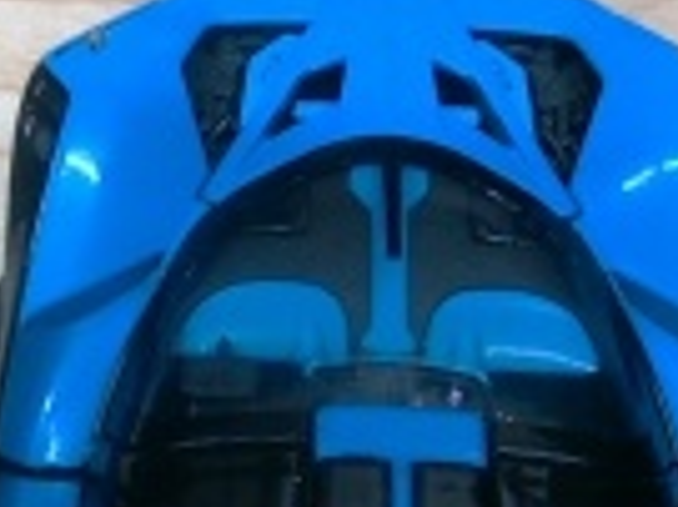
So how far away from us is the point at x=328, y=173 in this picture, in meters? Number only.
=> 0.088
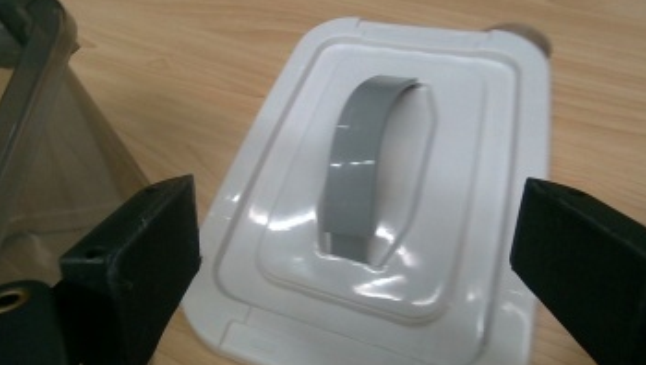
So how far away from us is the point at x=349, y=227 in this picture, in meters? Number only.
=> 0.193
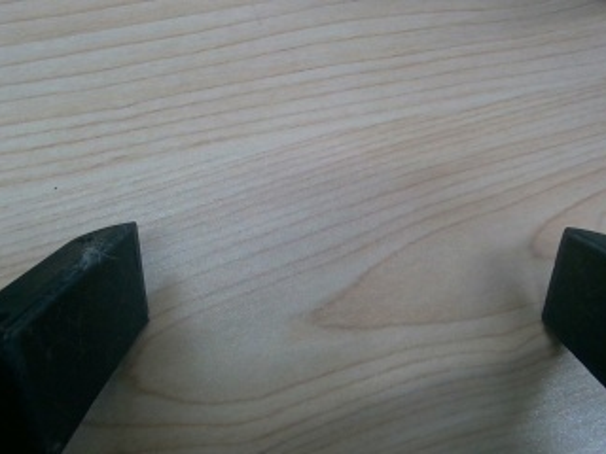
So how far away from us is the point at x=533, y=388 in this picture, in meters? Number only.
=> 0.091
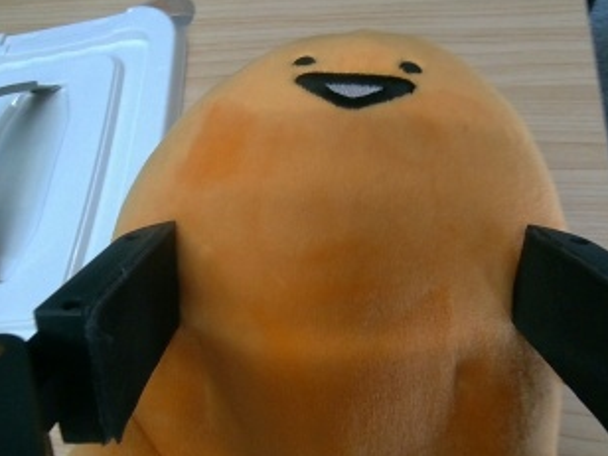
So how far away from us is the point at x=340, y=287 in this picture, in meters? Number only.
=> 0.095
